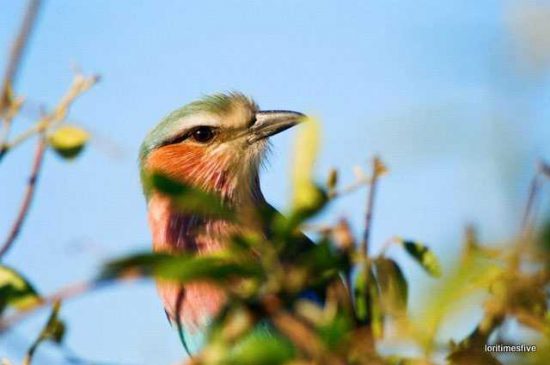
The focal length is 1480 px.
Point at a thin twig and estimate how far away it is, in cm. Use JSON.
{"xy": [370, 206], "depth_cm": 65.5}
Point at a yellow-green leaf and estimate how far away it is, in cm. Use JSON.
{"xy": [305, 168], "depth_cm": 64.9}
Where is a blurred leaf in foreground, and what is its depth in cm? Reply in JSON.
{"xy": [180, 267], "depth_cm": 60.2}
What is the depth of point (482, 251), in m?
0.622
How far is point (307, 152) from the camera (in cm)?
65.3
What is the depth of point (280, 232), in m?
0.635
